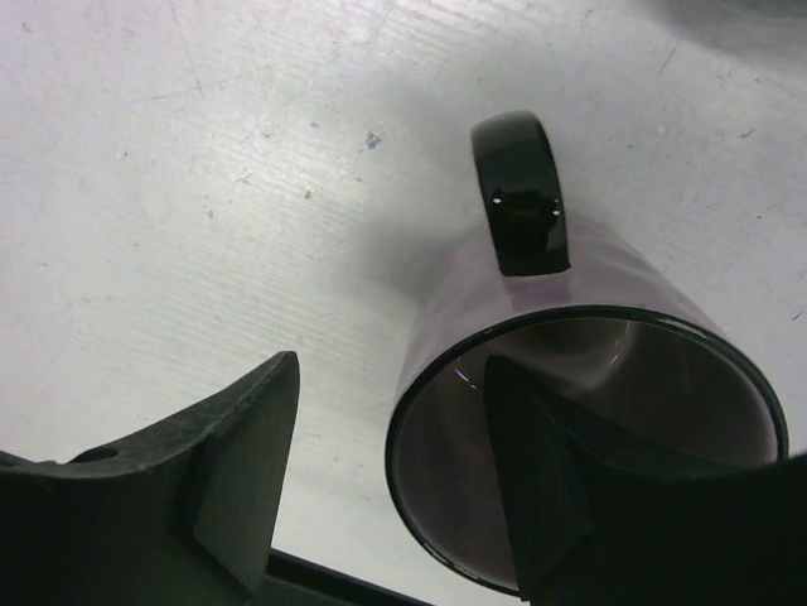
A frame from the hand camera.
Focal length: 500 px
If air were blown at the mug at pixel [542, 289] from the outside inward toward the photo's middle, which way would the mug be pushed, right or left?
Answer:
Left
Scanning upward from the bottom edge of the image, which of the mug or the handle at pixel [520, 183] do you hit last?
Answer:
The handle
